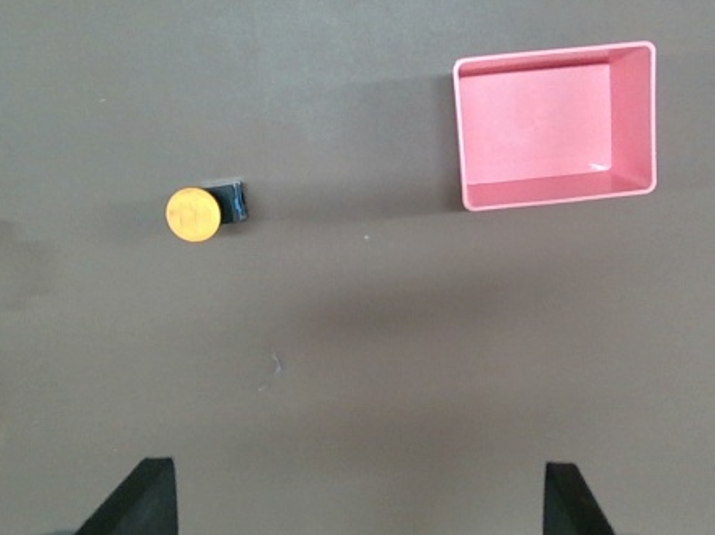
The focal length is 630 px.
The alignment correction needed for the yellow button in the gripper's frame is 13.7 centimeters left and 5.1 centimeters up.
The alignment correction needed for the pink box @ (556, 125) in the gripper's frame is 13.7 centimeters right and 12.1 centimeters up.
The forward offset of the yellow button from the gripper's fingertips along the tool axis is 28.7 centimeters.
Judging by eye, the pink box is 51.8 centimeters from the camera.
